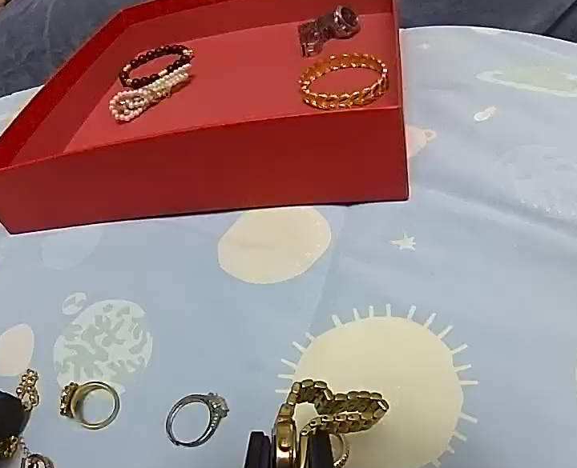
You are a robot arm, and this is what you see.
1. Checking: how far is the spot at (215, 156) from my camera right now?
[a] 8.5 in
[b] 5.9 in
[a]
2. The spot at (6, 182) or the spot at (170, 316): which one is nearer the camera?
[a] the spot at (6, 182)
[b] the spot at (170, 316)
[b]
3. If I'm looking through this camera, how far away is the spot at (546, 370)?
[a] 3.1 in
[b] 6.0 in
[b]
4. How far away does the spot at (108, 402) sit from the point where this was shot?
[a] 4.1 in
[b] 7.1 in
[b]
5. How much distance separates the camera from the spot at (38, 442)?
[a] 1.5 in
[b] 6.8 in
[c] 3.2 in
[b]
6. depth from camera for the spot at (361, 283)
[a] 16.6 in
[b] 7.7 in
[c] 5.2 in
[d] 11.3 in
[b]
